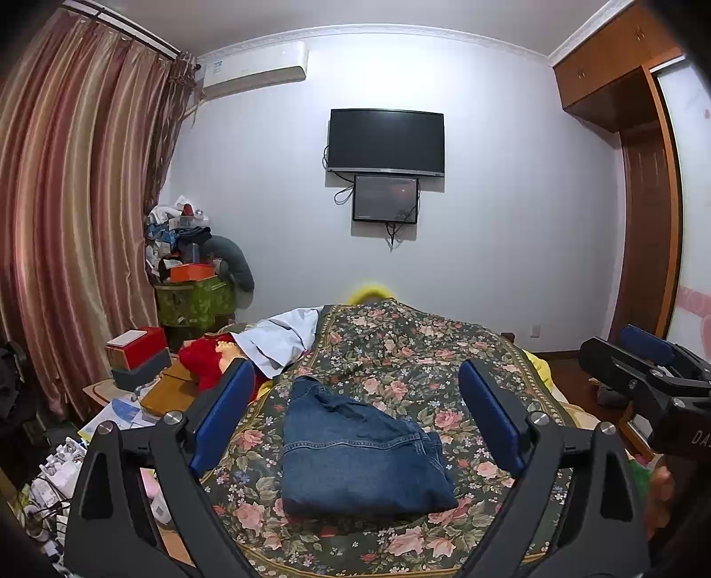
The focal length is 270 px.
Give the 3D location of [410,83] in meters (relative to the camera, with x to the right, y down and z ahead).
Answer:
(0.373, -1.408, 1.488)

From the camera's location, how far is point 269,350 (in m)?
0.807

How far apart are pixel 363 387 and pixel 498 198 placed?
1.588 meters

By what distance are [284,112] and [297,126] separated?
0.169 m

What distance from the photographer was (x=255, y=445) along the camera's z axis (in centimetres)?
41.0

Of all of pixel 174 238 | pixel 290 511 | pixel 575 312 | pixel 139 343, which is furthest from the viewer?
pixel 575 312

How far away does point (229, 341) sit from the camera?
29.55 inches

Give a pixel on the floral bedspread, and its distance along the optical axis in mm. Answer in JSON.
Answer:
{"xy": [427, 356], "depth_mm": 788}

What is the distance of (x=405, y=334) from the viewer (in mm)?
968

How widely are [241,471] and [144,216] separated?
199.3 cm

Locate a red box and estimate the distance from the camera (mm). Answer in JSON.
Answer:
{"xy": [138, 351], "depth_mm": 835}

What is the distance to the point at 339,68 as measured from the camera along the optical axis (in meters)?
1.501

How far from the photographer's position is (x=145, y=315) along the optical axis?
1402mm

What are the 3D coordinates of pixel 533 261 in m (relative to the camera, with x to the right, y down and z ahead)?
(1.281, -0.184, 1.676)

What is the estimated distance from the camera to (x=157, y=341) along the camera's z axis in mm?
961

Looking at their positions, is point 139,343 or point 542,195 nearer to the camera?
point 139,343

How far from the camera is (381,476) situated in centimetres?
32.0

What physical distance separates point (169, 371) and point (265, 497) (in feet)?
2.043

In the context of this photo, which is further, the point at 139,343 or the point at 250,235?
the point at 250,235
